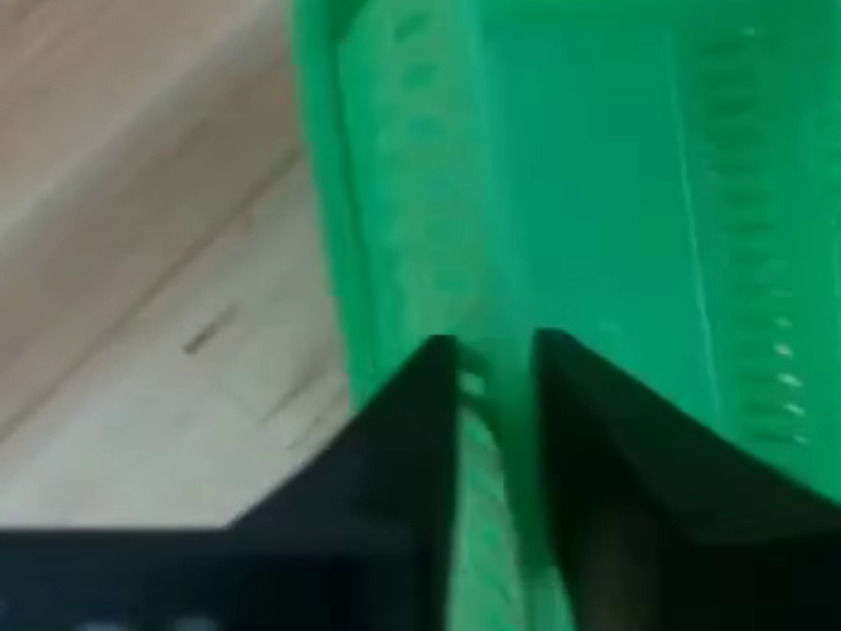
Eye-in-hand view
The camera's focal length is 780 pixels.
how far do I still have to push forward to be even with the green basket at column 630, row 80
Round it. Estimated 4 inches.
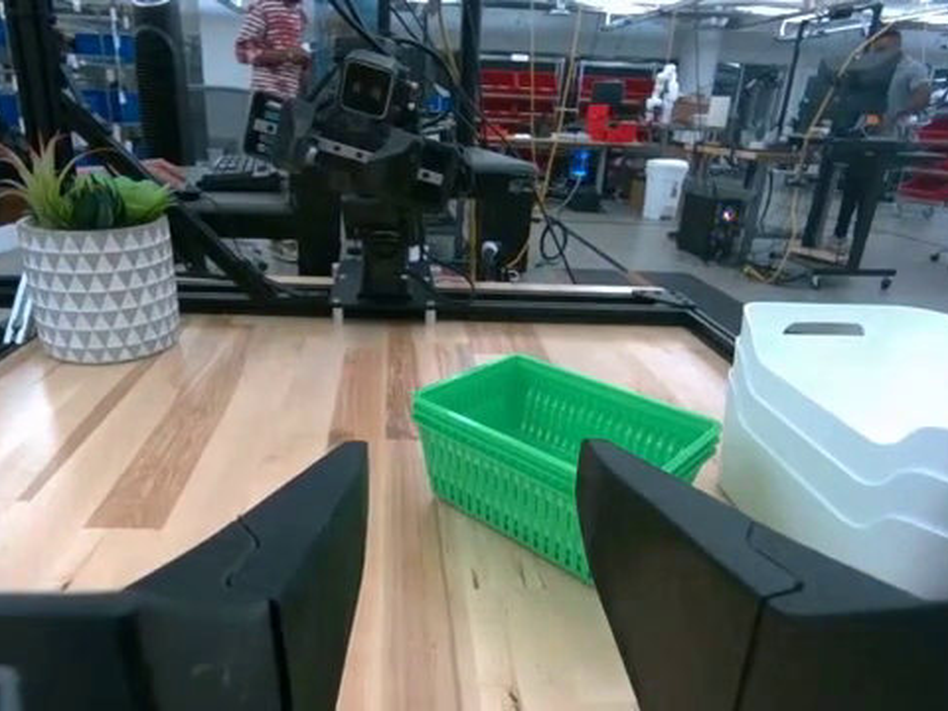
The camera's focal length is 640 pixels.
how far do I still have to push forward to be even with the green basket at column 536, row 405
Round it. Estimated 13 inches.
